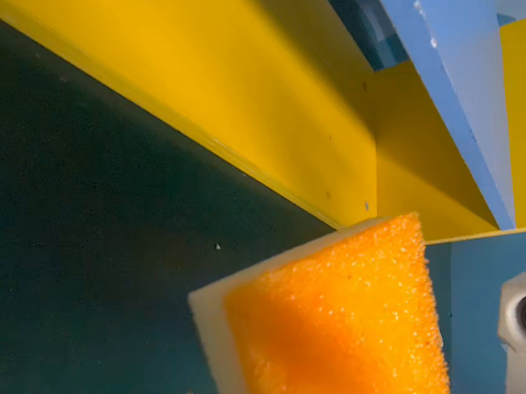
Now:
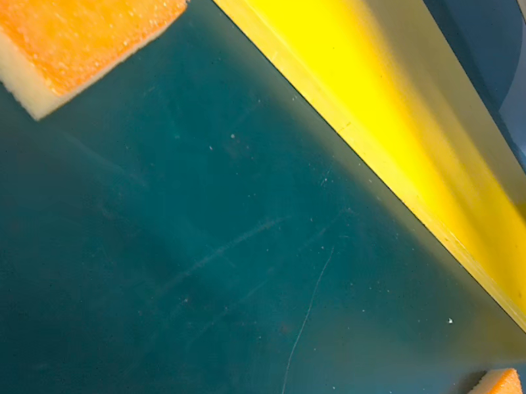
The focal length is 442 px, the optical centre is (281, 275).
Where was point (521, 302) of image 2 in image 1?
[329, 202]
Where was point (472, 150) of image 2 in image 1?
[268, 22]
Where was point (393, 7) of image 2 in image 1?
out of view
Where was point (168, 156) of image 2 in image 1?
out of view
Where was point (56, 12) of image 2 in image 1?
out of view
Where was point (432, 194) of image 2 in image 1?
[183, 92]
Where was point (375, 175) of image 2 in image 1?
[75, 72]
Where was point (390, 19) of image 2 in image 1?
out of view
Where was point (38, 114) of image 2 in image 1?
out of view
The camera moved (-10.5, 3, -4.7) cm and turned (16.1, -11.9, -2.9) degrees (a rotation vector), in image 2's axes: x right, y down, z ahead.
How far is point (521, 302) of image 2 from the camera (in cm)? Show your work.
Same point in image 1: (329, 202)
Lens distortion: small
Without the rotation = (329, 202) rotated by (-16.1, 11.9, 2.9) degrees = (426, 332)
Disparity in x = 426 - 521 = -95 px
Pixels from centre = 426 - 281 = 145 px
Depth = (focal length · move right - pixels from centre · move ahead) / disparity = (442 · (-10.5) - 145 · (-4.7)) / (-95) = (-4641 - (-681.5)) / (-95) = -3959.5 / (-95) = 41.7 cm
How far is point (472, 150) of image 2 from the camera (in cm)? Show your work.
Same point in image 1: (268, 22)
Lens distortion: small, but non-square pixels can throw off triangulation
Depth by eye ≈ 39.8 cm
